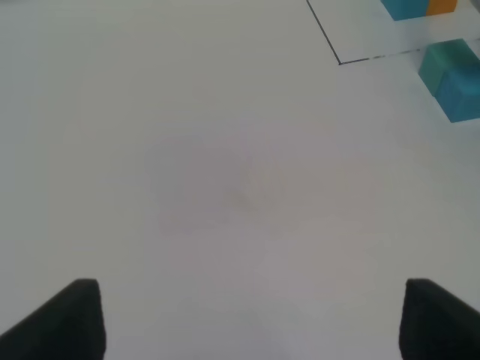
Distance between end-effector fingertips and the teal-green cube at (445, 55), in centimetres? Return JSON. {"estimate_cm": 44.0}
